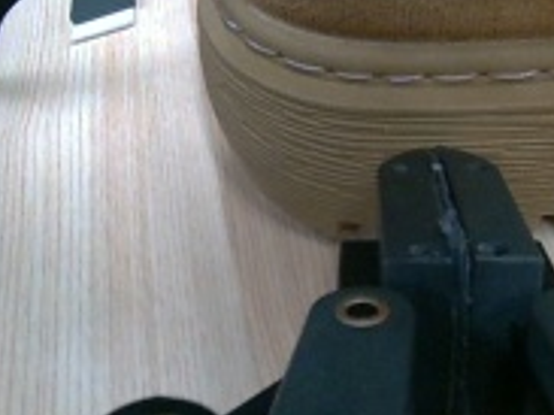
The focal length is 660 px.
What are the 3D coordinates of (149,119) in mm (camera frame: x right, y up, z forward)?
(-32, 23, 177)

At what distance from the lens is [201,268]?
0.476 feet

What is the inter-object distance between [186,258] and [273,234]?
2.0 centimetres

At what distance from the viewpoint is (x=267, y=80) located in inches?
4.33

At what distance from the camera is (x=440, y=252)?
0.072 meters

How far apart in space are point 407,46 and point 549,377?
56 mm

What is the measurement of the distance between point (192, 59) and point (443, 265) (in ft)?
0.435

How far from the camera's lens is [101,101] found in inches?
7.38

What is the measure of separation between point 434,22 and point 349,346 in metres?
0.053

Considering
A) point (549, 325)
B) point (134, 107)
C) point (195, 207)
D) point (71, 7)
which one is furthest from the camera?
point (71, 7)

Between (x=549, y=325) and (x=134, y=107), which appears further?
(x=134, y=107)

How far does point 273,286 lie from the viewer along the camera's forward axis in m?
0.137

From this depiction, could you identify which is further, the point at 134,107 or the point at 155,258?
the point at 134,107

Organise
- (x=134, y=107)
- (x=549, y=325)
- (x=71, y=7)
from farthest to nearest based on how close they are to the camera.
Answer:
(x=71, y=7) → (x=134, y=107) → (x=549, y=325)

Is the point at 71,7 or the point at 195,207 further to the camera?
the point at 71,7

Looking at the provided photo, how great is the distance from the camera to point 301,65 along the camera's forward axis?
0.346 feet

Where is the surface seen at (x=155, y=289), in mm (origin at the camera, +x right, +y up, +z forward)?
(-25, -17, 145)

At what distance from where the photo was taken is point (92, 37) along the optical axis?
207mm

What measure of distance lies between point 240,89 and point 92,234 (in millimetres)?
62

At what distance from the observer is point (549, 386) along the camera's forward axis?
0.201ft

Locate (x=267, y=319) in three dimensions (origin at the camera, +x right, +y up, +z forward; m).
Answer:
(-0.001, -0.022, 0.133)

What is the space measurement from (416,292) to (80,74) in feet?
0.498

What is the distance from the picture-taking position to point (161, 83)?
0.607ft
